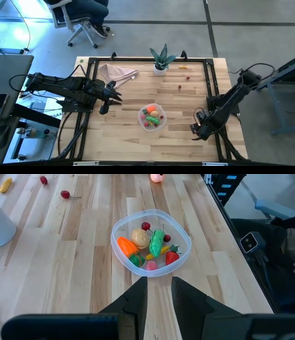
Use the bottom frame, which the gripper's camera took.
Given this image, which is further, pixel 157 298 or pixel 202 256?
pixel 202 256

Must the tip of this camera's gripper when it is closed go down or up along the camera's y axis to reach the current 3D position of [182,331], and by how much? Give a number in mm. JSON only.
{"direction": "down", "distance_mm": 22}

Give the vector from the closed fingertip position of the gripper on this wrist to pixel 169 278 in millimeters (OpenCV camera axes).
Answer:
(39, 28, 247)

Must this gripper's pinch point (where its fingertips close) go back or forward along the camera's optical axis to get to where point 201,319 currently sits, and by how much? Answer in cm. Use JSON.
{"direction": "back", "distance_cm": 4.9}

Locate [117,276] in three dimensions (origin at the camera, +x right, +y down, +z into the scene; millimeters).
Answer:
(-72, 41, 341)

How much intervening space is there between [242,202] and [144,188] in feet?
7.082

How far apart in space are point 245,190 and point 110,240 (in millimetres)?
2767

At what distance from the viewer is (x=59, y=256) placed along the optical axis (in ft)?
1.146

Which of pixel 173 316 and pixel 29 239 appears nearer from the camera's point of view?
pixel 173 316

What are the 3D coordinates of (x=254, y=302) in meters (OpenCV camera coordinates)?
(0.251, 0.104, 0.350)

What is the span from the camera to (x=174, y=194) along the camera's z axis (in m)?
0.543

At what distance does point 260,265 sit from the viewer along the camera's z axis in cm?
39.1

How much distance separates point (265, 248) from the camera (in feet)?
1.278

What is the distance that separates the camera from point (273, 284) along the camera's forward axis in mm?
373

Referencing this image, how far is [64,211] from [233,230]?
522 millimetres

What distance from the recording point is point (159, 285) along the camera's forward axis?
0.343m

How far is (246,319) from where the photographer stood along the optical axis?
38 mm

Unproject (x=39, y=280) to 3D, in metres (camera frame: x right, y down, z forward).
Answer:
(-0.232, 0.047, 0.313)

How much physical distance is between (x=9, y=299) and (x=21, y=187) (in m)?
0.370

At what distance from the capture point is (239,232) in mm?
482

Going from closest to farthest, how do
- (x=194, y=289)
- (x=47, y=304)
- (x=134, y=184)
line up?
(x=194, y=289), (x=47, y=304), (x=134, y=184)

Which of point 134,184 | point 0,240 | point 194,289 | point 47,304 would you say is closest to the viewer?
point 194,289

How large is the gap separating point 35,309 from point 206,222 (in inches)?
19.61

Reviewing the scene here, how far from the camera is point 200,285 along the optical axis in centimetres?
35.6

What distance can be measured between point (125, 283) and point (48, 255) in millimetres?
194

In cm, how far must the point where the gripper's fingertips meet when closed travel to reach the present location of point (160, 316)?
22.1

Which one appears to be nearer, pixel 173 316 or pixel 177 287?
pixel 177 287
